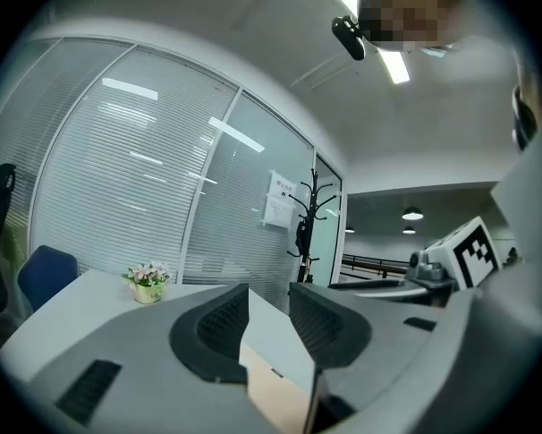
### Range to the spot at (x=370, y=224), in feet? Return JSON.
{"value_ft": 16.4}

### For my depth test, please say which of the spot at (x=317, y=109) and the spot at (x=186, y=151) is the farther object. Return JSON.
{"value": "spot at (x=317, y=109)"}

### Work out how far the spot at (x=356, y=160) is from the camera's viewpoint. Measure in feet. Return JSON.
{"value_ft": 6.9}

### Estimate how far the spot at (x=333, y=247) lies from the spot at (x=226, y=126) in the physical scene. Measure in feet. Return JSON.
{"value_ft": 6.5}

